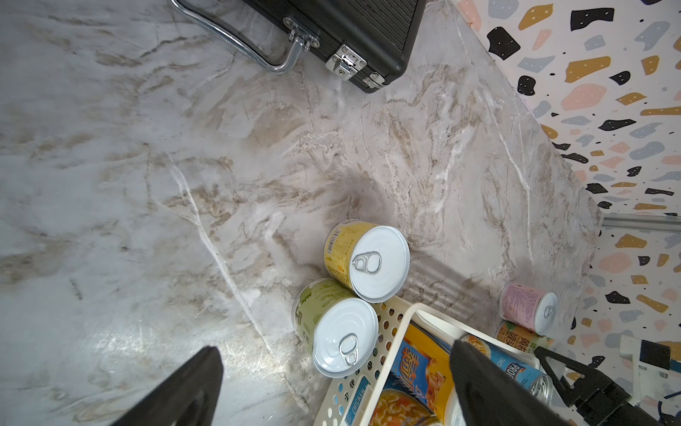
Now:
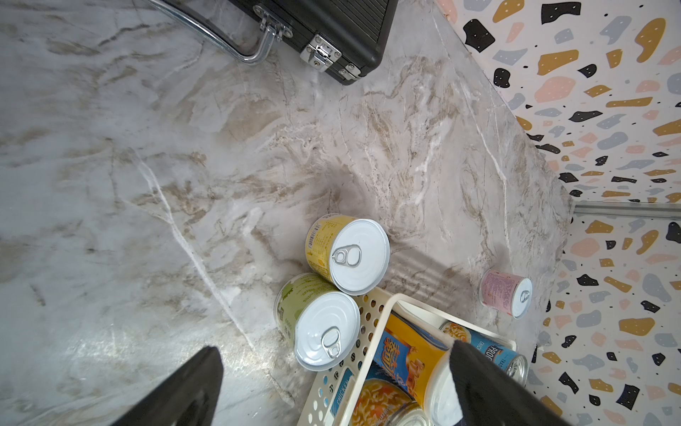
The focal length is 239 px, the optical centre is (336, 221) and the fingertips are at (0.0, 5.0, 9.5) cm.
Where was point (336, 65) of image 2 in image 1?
[360, 73]
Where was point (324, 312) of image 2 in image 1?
[342, 319]
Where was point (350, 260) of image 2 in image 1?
[370, 267]
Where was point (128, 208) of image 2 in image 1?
[159, 209]
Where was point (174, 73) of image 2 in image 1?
[207, 82]
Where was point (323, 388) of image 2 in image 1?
[338, 395]
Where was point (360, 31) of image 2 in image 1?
[385, 41]
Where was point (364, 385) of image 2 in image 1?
[381, 395]
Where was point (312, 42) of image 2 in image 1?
[338, 52]
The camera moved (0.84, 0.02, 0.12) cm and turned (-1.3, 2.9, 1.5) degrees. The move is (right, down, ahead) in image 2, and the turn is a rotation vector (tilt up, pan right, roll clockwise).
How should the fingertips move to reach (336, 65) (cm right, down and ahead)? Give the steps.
In image 1: (360, 73)
Lens distortion: small
Without the rotation = (360, 73) rotated by (1.3, -2.9, -1.5) degrees = (344, 65)
Disparity in x = 344 - 336 = 8 px, too small to triangulate
Depth ≈ 23.9 cm
Right of the camera ≈ 0.0 cm
Down from the camera ≈ -14.6 cm
From the fingertips = (right, down, depth) - fingertips = (0.0, -14.6, 23.9) - (0.0, 5.0, 9.5) = (0.0, -19.6, 14.4) cm
Between the fingers? no
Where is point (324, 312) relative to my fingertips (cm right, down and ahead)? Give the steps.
In image 1: (342, 319)
Lens distortion: small
Without the rotation = (342, 319) rotated by (1.3, -2.9, -1.5) degrees = (332, 313)
Disparity in x = 332 - 324 = 8 px, too small to triangulate
Depth ≈ 23.0 cm
Right of the camera ≈ -1.2 cm
Down from the camera ≈ 8.2 cm
From the fingertips = (right, down, depth) - fingertips = (-1.2, 8.2, 23.0) - (0.0, 5.0, 9.5) = (-1.2, 3.2, 13.5) cm
Between the fingers? no
